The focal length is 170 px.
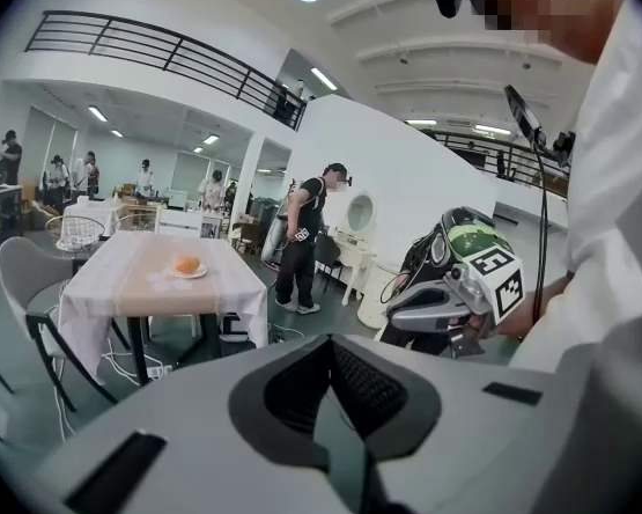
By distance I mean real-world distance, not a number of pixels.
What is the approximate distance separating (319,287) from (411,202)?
72.39 inches

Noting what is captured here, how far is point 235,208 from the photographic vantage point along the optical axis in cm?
339.4

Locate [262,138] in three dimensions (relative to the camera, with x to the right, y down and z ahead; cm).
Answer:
(-126.7, -248.3, 314.4)

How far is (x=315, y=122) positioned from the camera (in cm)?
325.4

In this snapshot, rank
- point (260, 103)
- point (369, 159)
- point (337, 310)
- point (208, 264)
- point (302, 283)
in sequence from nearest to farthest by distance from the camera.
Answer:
point (208, 264), point (302, 283), point (337, 310), point (369, 159), point (260, 103)

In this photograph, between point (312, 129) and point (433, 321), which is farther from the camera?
point (312, 129)

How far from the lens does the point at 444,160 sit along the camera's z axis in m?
1.820

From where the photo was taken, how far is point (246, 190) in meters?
3.414

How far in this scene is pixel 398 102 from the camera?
474.8cm

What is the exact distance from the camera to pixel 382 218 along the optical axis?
2441mm

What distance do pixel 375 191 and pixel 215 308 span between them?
2574 millimetres

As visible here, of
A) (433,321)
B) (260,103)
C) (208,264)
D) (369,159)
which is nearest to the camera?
(433,321)

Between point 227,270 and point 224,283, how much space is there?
12.2cm

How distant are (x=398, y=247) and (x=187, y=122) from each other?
512.6 cm

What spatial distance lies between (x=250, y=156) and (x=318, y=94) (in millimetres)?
3877

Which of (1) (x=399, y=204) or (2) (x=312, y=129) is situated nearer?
(1) (x=399, y=204)

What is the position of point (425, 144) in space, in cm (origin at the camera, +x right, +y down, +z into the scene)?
(146.1, -159.4, 195.2)

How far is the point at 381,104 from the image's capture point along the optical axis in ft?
16.267

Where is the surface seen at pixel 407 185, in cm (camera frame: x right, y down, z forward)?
(122.2, -100.5, 218.4)

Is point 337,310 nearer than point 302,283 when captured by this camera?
No

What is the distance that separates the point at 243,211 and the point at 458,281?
3.934 metres

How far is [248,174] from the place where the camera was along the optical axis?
3.290m

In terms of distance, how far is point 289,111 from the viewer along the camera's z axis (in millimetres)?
3487
